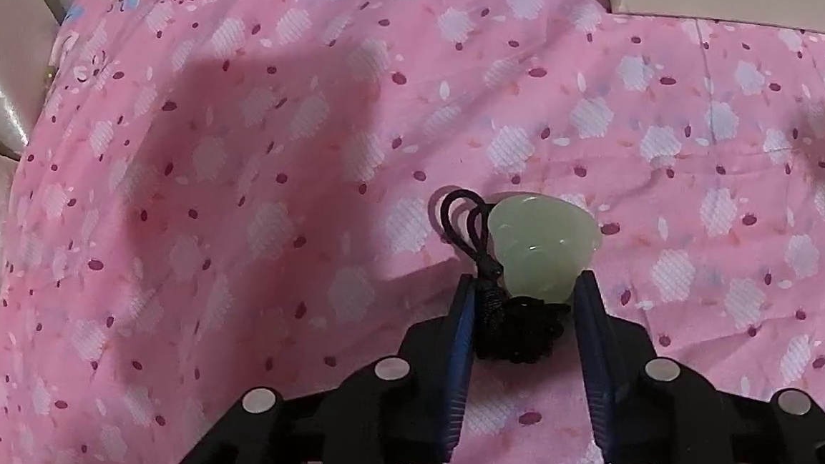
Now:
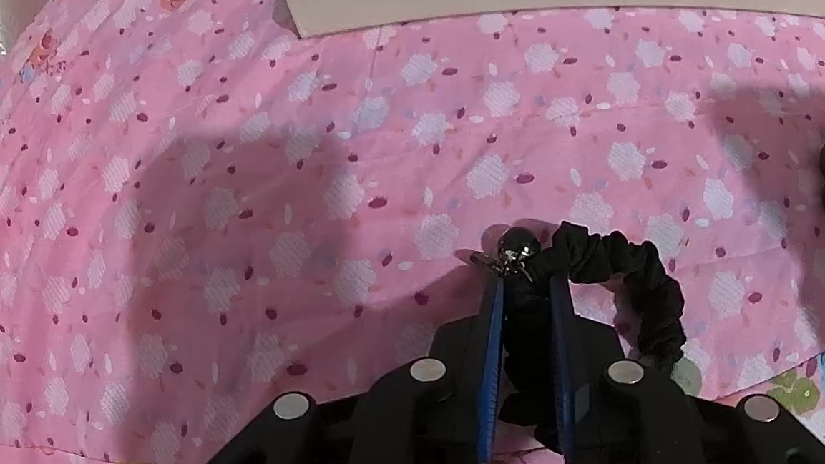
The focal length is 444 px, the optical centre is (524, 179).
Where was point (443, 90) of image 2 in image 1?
[775, 105]
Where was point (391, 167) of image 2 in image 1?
[755, 183]
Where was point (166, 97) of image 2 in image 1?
[428, 54]
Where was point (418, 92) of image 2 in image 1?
[756, 104]
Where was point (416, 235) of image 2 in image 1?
[786, 253]
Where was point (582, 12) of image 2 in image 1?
out of view
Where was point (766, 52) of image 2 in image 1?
out of view
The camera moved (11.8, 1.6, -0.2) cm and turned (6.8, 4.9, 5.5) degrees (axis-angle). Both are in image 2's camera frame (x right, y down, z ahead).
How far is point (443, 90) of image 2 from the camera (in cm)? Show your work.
Same point in image 1: (775, 105)
Lens distortion: too large to triangulate
Depth by eye ≈ 17.1 cm
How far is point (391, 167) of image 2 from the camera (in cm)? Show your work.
Same point in image 1: (755, 183)
Lens distortion: too large to triangulate
Depth by eye ≈ 15.2 cm
